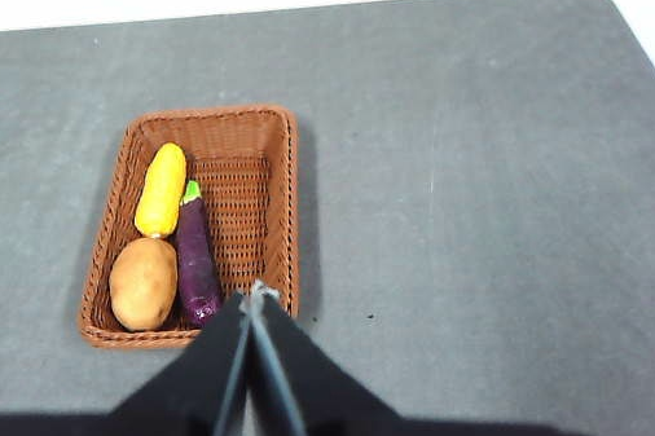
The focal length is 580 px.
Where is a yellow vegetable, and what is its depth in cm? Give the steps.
Position in the image: (161, 189)
Endpoints: (144, 186), (183, 195)
Apparent size = sqrt((183 - 144)^2 + (195 - 186)^2) = 40 px
Actual size ≈ 4.2 cm
Depth = focal length * actual size / apparent size = 580 * 4.2 / 40 = 60.9 cm
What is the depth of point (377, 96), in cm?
74.0
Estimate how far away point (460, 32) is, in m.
0.804
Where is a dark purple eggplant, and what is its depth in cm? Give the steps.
Position in the image: (194, 260)
Endpoints: (178, 257), (211, 251)
Apparent size = sqrt((211 - 178)^2 + (257 - 251)^2) = 34 px
Actual size ≈ 3.2 cm
Depth = focal length * actual size / apparent size = 580 * 3.2 / 34 = 54.6 cm
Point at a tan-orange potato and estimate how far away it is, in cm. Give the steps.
Position in the image: (144, 283)
Endpoints: (143, 238), (143, 330)
Apparent size = 330 - 238 = 92 px
Actual size ≈ 8.4 cm
Depth = focal length * actual size / apparent size = 580 * 8.4 / 92 = 53.0 cm
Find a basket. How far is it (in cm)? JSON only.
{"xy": [267, 161], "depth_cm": 67.2}
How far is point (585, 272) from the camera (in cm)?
55.4
